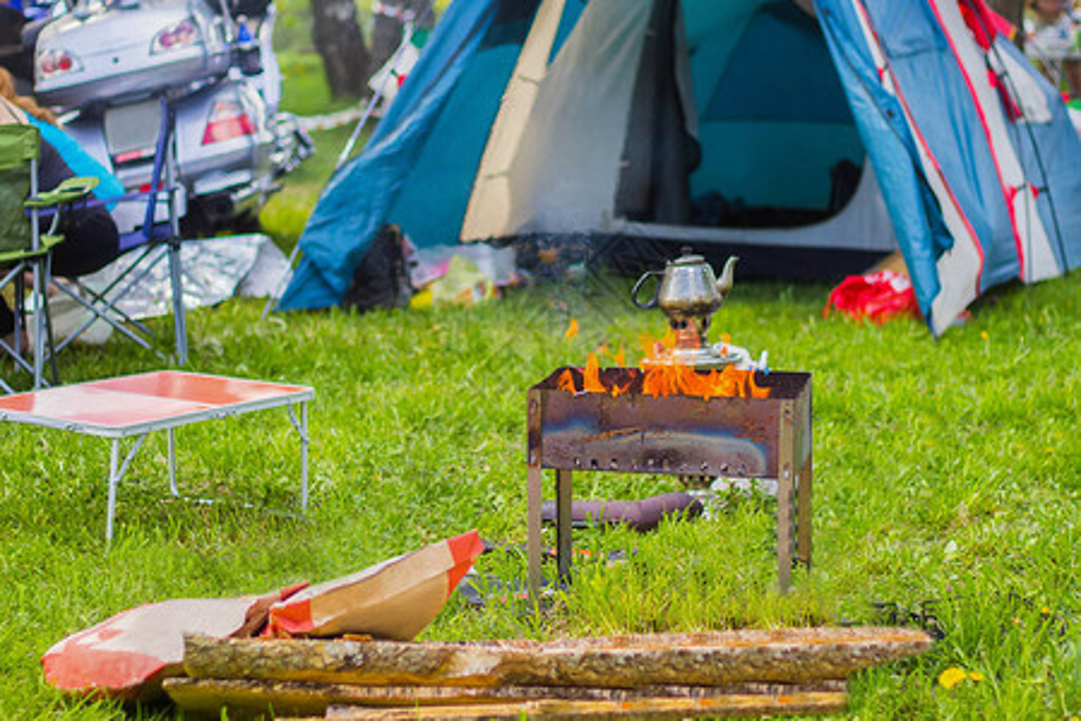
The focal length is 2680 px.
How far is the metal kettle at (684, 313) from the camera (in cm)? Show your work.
Edges: (686, 252), (686, 364)
Physical size ~ 28.6 cm
Apparent size = 364 - 252 = 112 px
Distance from the camera = focal length * physical size / apparent size = 2680 * 28.6 / 112 = 684.4 cm
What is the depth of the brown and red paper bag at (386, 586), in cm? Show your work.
Edges: (261, 635), (477, 558)
Physical size ~ 40.2 cm
Apparent size = sqrt((477 - 261)**2 + (635 - 558)**2) = 229 px
Distance from the camera = focal length * physical size / apparent size = 2680 * 40.2 / 229 = 470.5 cm
